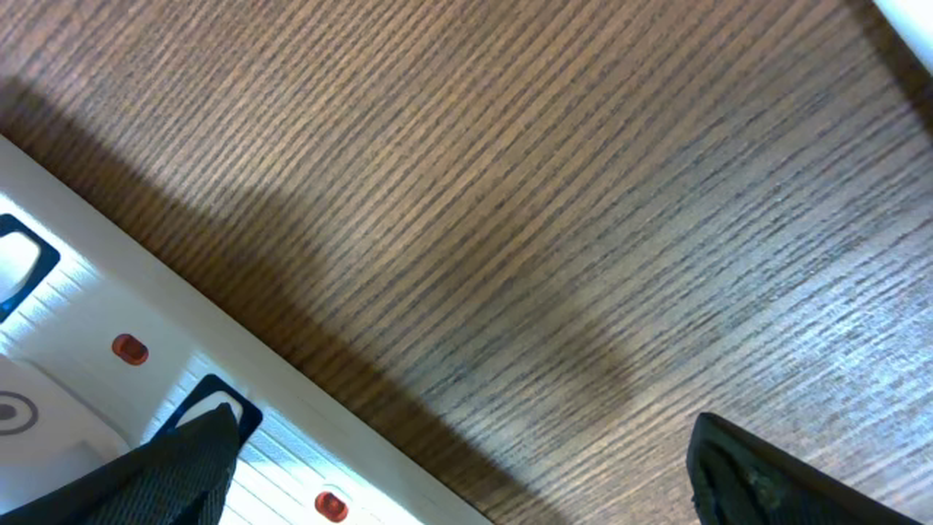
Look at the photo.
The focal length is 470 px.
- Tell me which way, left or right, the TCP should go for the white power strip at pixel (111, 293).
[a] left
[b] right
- a
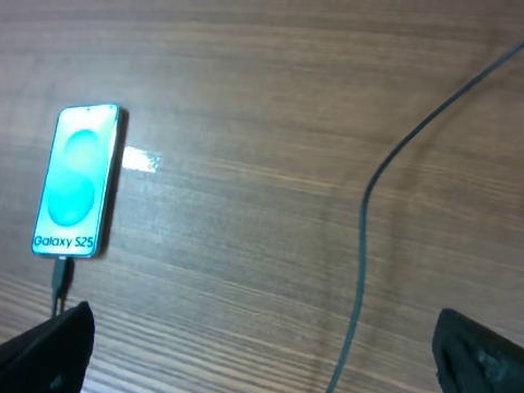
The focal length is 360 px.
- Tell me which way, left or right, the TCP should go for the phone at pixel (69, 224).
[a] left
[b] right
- a
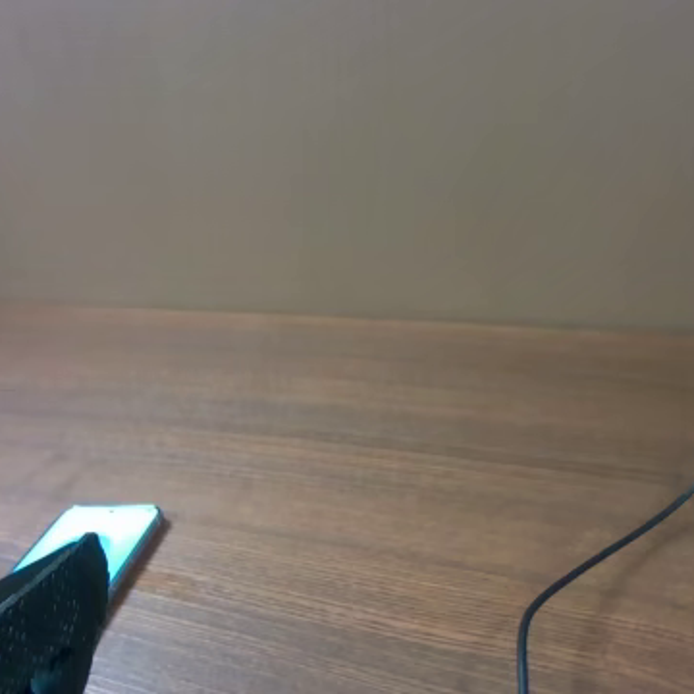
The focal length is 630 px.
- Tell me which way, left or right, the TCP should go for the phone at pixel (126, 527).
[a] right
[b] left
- b
